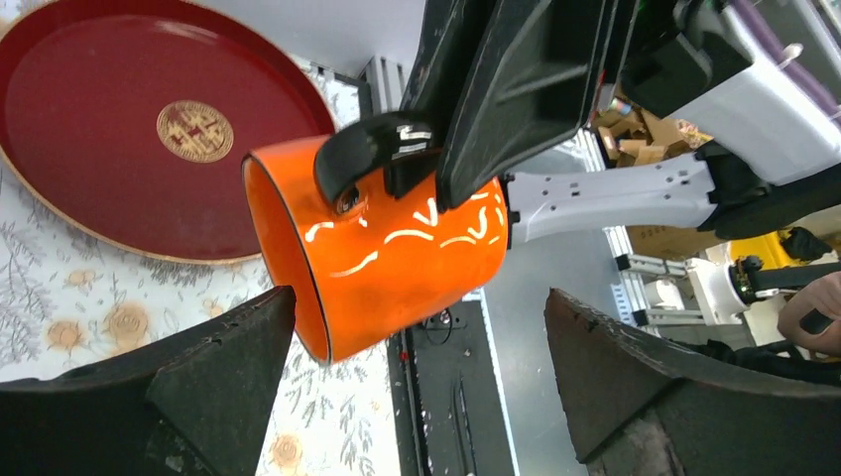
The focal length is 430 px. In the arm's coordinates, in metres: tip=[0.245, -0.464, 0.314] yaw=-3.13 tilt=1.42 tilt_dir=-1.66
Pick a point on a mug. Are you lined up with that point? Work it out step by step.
Mug: at (388, 258)
Going straight down, the gripper lands at: (416, 296)
Offset right in the picture ≈ -0.017 m
Offset up in the picture ≈ 0.007 m
Picture right, in the arm's axes = (cos(yaw), sin(yaw)) = (cos(-3.13), sin(-3.13)) = (-1.000, -0.012)
Picture up, in the arm's axes = (-sin(yaw), cos(yaw)) = (0.012, -1.000)
Move = offset right * picture right + offset up * picture up = -0.017 * (-1.000, -0.012) + 0.007 * (0.012, -1.000) = (0.017, -0.007) m
New position = tip + move = (0.245, -0.464) + (0.017, -0.007) = (0.262, -0.471) m
Distance to move = sqrt(0.017^2 + (-0.007)^2) = 0.018 m
Lined up (within 0.02 m)? 0.018 < 0.02, so yes
